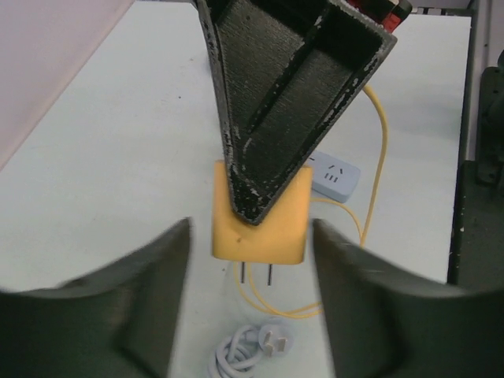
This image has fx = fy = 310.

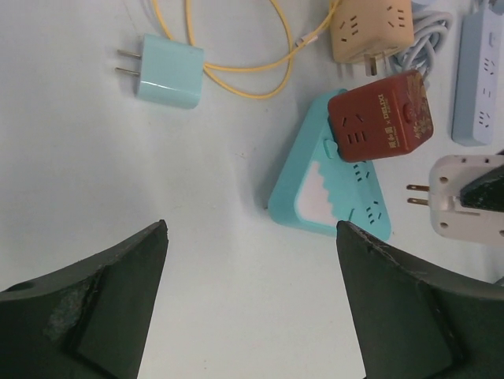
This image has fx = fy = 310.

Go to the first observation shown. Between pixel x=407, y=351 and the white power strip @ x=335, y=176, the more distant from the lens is the white power strip @ x=335, y=176.
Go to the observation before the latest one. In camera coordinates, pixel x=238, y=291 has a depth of 0.369 m.
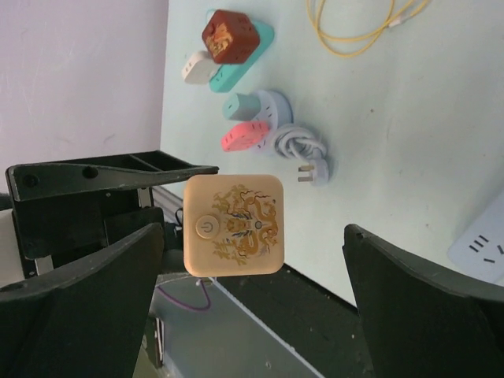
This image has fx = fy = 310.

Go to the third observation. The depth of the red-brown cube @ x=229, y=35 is 0.420 m.
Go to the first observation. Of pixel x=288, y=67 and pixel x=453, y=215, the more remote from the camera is pixel x=453, y=215.
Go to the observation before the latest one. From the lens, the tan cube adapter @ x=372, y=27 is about 0.261 m away.
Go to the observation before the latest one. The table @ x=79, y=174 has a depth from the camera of 0.208 m.
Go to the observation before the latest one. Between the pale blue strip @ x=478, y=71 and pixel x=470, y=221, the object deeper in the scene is the pale blue strip @ x=478, y=71.
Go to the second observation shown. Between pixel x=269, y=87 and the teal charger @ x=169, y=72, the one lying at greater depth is pixel x=269, y=87.
